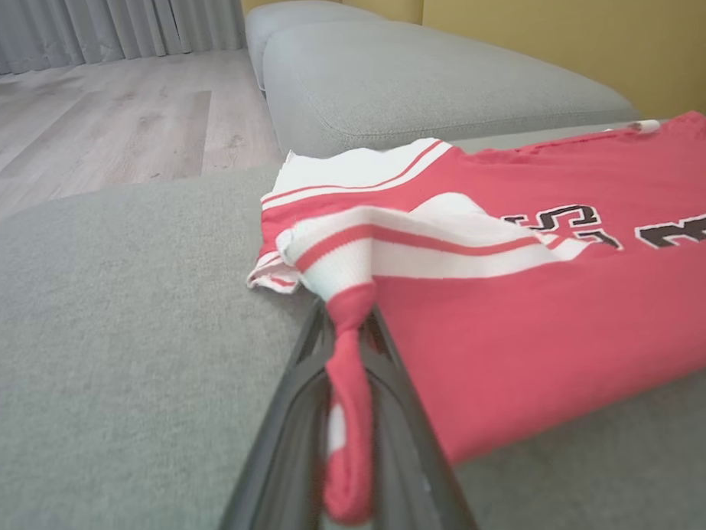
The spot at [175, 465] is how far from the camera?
5.1 in
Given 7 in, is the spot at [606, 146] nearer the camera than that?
No
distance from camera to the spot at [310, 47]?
36.4 in
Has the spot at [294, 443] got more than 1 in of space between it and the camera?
Yes
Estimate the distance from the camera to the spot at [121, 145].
56.0 in
